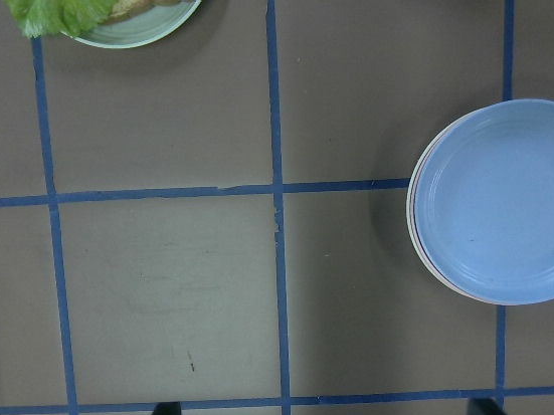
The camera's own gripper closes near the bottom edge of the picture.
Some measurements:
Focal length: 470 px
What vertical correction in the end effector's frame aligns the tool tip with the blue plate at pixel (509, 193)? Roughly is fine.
Up 7 cm.

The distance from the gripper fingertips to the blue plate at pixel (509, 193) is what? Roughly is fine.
~41 cm.

